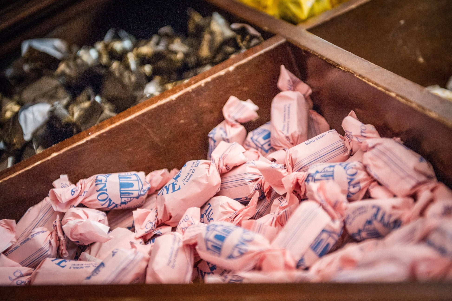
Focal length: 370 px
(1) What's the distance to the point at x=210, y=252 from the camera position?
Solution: The point at x=210, y=252 sits about 20.0cm away.
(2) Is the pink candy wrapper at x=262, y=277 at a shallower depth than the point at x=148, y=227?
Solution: yes
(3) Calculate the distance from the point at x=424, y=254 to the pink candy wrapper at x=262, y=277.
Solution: Somewhere around 6.9cm.
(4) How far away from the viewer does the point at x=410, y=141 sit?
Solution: That's 21.8cm.
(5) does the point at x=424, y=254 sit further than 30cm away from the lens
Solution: no
